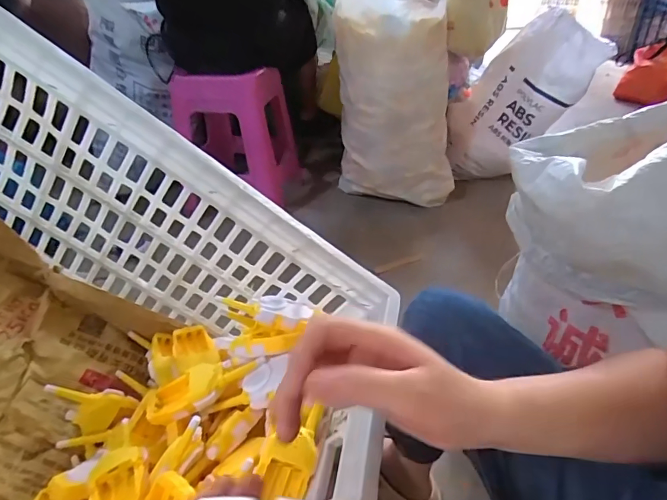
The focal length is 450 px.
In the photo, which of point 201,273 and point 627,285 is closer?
point 627,285

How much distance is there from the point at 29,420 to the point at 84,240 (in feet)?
0.916

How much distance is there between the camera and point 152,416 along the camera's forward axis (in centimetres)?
63.6

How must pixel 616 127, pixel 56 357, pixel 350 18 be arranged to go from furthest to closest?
1. pixel 350 18
2. pixel 56 357
3. pixel 616 127

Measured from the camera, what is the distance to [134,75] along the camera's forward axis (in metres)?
1.462

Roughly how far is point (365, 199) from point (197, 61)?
2.581 ft

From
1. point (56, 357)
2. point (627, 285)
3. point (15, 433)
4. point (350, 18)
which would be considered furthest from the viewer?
point (350, 18)

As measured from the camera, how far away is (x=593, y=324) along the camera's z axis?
57.8 cm

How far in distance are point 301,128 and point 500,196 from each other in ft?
2.605

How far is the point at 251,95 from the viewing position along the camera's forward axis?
1.394 m

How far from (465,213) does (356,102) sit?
0.535 m

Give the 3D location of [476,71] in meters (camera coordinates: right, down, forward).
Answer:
(0.644, -0.800, 1.930)

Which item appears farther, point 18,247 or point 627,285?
point 18,247

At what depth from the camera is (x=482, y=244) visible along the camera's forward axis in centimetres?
140.1

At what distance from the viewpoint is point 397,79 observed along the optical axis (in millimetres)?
1349

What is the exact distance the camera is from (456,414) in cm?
24.9

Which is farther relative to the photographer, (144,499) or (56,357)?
(56,357)

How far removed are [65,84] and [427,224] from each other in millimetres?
1137

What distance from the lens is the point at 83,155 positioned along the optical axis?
2.208 ft

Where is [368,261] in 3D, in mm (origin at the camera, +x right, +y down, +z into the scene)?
(124, 38, 1555)

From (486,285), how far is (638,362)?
3.209 feet

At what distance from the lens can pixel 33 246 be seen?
783 mm

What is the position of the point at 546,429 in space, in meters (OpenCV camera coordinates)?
(0.138, 0.115, 0.287)
